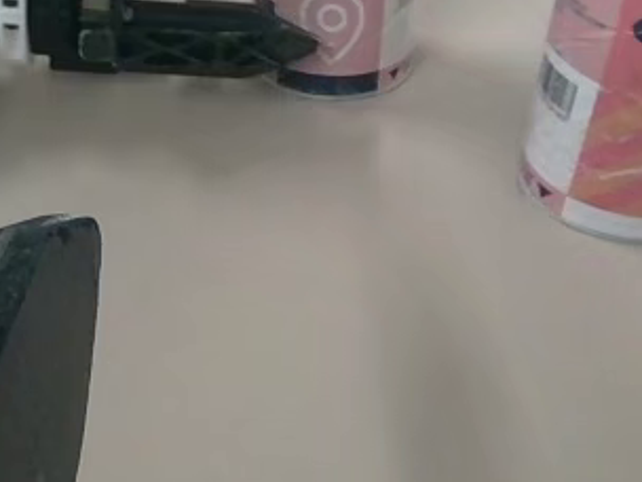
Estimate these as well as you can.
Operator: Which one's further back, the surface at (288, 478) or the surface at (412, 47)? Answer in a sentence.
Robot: Seen from the camera, of the surface at (288, 478) and the surface at (412, 47) the further one is the surface at (412, 47).
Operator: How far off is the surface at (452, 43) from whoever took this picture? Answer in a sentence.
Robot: The camera's distance to the surface at (452, 43) comes out to 36.7 cm.
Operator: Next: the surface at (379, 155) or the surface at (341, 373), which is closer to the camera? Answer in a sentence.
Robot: Between the surface at (341, 373) and the surface at (379, 155), the nearer to the camera turns out to be the surface at (341, 373).
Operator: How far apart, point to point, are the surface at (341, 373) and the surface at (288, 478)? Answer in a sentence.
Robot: The real-world distance between the surface at (341, 373) and the surface at (288, 478) is approximately 3.5 cm.
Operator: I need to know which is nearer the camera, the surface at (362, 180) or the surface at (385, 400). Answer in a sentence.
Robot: Of the surface at (362, 180) and the surface at (385, 400), nearest the camera position is the surface at (385, 400).
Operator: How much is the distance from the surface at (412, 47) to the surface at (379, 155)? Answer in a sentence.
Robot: The actual distance between the surface at (412, 47) and the surface at (379, 155) is close to 7.0 cm.
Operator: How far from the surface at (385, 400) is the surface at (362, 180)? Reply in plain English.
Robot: Straight-line distance, the surface at (362, 180) to the surface at (385, 400): 9.3 cm.
